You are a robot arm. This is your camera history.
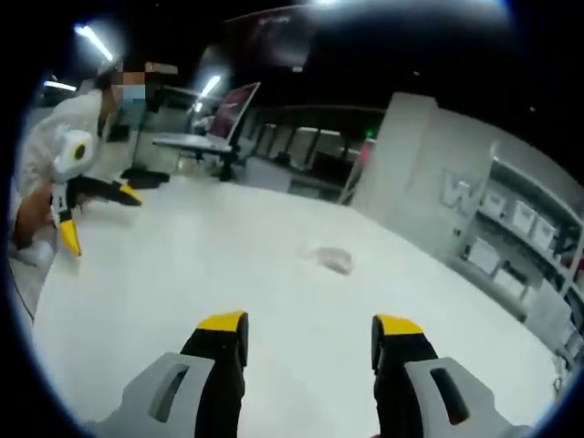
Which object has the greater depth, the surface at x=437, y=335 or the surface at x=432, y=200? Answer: the surface at x=432, y=200
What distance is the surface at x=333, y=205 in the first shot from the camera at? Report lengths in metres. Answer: 1.07 m
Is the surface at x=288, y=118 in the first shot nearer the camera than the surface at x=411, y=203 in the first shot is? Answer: no
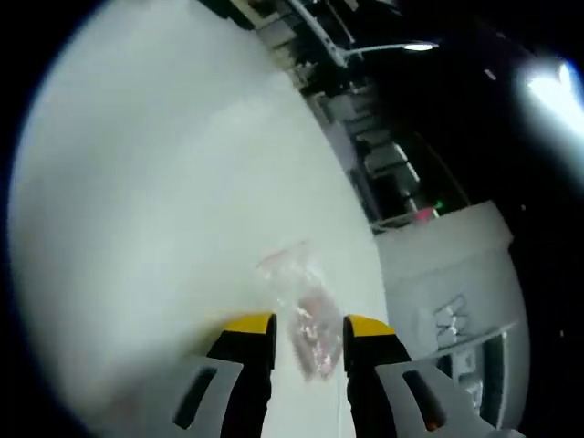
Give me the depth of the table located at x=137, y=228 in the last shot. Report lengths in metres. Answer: 0.06 m
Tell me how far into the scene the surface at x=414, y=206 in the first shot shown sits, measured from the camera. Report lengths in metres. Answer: 2.38 m
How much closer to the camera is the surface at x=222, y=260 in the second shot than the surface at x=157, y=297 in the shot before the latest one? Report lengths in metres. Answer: 0.04 m
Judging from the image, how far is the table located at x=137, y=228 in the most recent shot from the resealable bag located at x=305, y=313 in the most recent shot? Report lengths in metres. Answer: 0.16 m
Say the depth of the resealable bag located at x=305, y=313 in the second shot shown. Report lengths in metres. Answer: 0.17 m
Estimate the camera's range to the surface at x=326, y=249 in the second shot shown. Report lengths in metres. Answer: 0.27 m
